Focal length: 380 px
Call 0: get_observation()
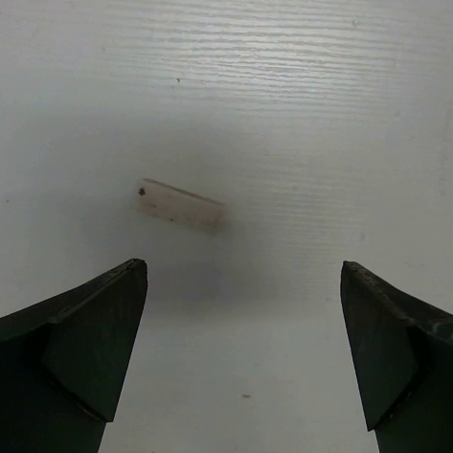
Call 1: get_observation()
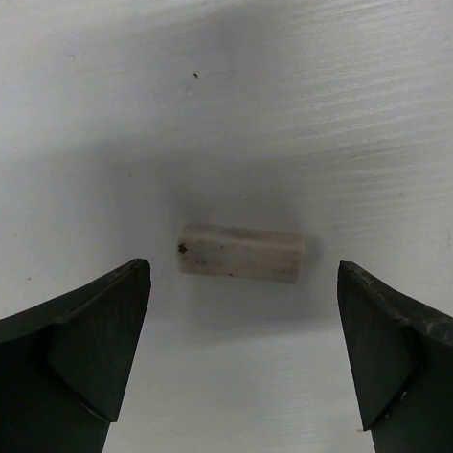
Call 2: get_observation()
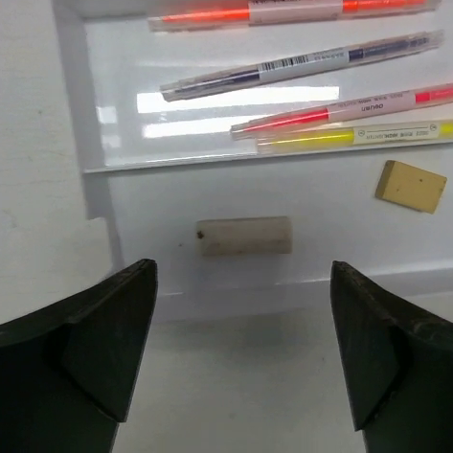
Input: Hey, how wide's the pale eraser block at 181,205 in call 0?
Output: I'd estimate 2.0 cm.
